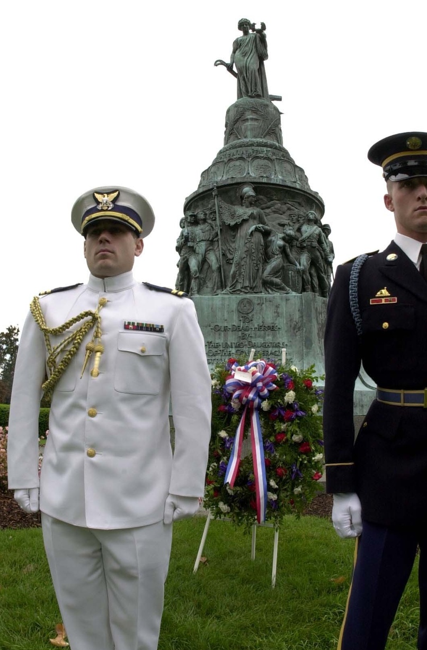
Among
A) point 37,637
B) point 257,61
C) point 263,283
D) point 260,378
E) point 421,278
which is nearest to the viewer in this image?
point 421,278

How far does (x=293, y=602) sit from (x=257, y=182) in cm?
993

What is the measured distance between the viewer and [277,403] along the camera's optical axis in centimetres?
489

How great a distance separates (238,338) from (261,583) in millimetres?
6581

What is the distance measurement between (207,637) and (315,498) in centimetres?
485

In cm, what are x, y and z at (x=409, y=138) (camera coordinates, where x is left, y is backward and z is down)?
(-87, -255, -83)

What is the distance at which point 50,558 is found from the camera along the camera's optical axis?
2.65 m

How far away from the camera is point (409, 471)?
92.2 inches

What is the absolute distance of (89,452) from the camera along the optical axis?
8.40 ft

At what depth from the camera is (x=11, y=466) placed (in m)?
2.70

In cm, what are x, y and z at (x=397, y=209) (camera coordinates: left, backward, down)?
(-83, -260, -52)

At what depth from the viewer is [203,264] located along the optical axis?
13059 mm

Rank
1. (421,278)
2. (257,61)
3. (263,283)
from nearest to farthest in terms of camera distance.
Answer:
(421,278)
(263,283)
(257,61)

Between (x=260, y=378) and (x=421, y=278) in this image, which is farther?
(x=260, y=378)

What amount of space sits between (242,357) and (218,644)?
2600 millimetres

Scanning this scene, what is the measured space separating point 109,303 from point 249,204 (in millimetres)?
10164

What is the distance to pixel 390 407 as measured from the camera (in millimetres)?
2464

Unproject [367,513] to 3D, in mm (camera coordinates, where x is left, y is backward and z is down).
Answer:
(-629, -2393, 770)

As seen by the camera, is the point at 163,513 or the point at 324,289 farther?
the point at 324,289

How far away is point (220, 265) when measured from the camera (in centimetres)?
1270

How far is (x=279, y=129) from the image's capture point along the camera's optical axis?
14749 mm

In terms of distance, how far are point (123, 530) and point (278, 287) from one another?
9849 mm
